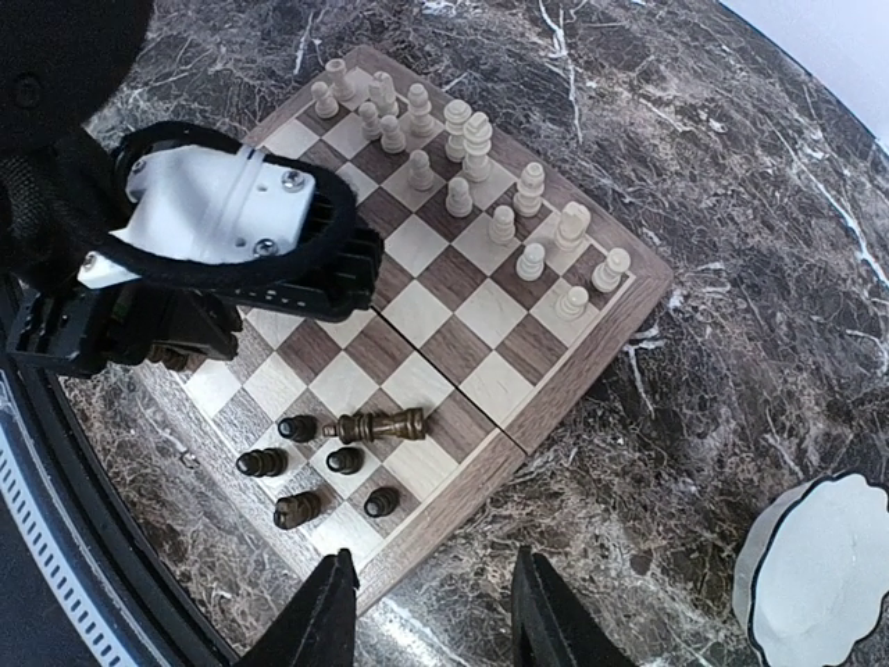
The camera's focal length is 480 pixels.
Would a move to the left bring the gripper in line with the dark pawn seen at (343,462)?

yes

Would a move to the left bring the gripper in line with the white scalloped bowl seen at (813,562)?

no

Would a move to the left bring the gripper in line with the board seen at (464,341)?

no

How far does the hand have to reach forward to get level with the white scalloped bowl?

I'd say 7.0 cm.

